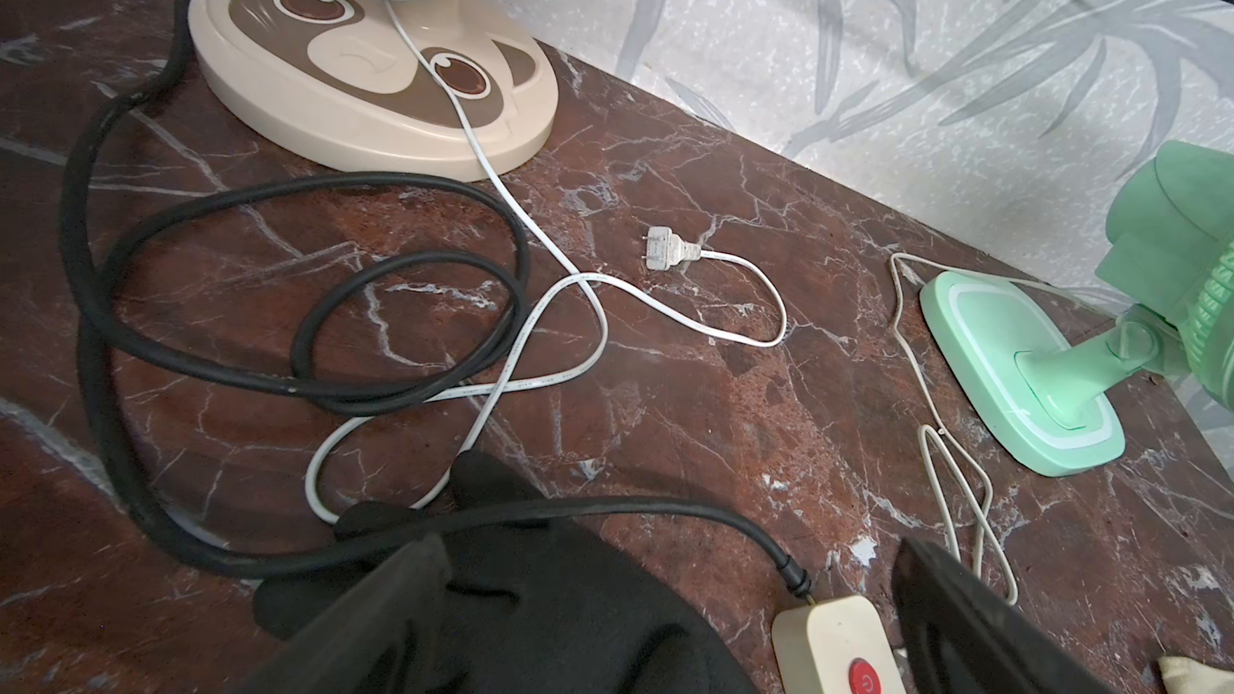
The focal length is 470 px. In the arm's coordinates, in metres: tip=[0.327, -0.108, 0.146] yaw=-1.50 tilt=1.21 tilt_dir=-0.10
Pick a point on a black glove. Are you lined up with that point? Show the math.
Black glove: pixel (570, 638)
Spot straight below the gripper: (537, 642)
Error right in the image ≈ 0.013 m
Error up in the image ≈ 0.002 m
Image right, in the arm's axes = (cos(yaw), sin(yaw)) = (cos(-1.50), sin(-1.50)) = (0.071, -0.997)
Image up, in the arm's axes = (-sin(yaw), cos(yaw)) = (0.997, 0.071)
Move = error right × image right + error up × image up = 0.013 × (0.071, -0.997) + 0.002 × (0.997, 0.071) = (0.003, -0.013) m
Goal = tip + move = (0.327, -0.108) + (0.003, -0.013) = (0.330, -0.121) m
Distance to move = √(0.003² + (-0.013)²) = 0.013 m
Lined up (within 0.02 m)? 0.013 < 0.02, so yes
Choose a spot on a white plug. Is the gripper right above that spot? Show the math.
White plug: pixel (668, 249)
Spot straight below the gripper: (537, 642)
Error right in the image ≈ 0.051 m
Error up in the image ≈ 0.213 m
Image right, in the arm's axes = (cos(yaw), sin(yaw)) = (cos(-1.50), sin(-1.50)) = (0.071, -0.997)
Image up, in the arm's axes = (-sin(yaw), cos(yaw)) = (0.997, 0.071)
Move = error right × image right + error up × image up = 0.051 × (0.071, -0.997) + 0.213 × (0.997, 0.071) = (0.216, -0.036) m
Goal = tip + move = (0.327, -0.108) + (0.216, -0.036) = (0.543, -0.144) m
Distance to move = √(0.216² + (-0.036)²) = 0.219 m
Lined up (within 0.02 m)? 0.219 ≥ 0.02, so no
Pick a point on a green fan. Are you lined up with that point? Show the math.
Green fan: pixel (1225, 228)
Spot straight below the gripper: (537, 642)
Error right in the image ≈ 0.386 m
Error up in the image ≈ 0.214 m
Image right, in the arm's axes = (cos(yaw), sin(yaw)) = (cos(-1.50), sin(-1.50)) = (0.071, -0.997)
Image up, in the arm's axes = (-sin(yaw), cos(yaw)) = (0.997, 0.071)
Move = error right × image right + error up × image up = 0.386 × (0.071, -0.997) + 0.214 × (0.997, 0.071) = (0.241, -0.370) m
Goal = tip + move = (0.327, -0.108) + (0.241, -0.370) = (0.568, -0.478) m
Distance to move = √(0.241² + (-0.370)²) = 0.442 m
Lined up (within 0.02 m)? 0.442 ≥ 0.02, so no
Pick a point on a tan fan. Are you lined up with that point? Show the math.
Tan fan: pixel (313, 68)
Spot straight below the gripper: (537, 642)
Error right in the image ≈ -0.180 m
Error up in the image ≈ 0.252 m
Image right, in the arm's axes = (cos(yaw), sin(yaw)) = (cos(-1.50), sin(-1.50)) = (0.071, -0.997)
Image up, in the arm's axes = (-sin(yaw), cos(yaw)) = (0.997, 0.071)
Move = error right × image right + error up × image up = -0.180 × (0.071, -0.997) + 0.252 × (0.997, 0.071) = (0.238, 0.197) m
Goal = tip + move = (0.327, -0.108) + (0.238, 0.197) = (0.565, 0.089) m
Distance to move = √(0.238² + 0.197²) = 0.309 m
Lined up (within 0.02 m)? 0.309 ≥ 0.02, so no
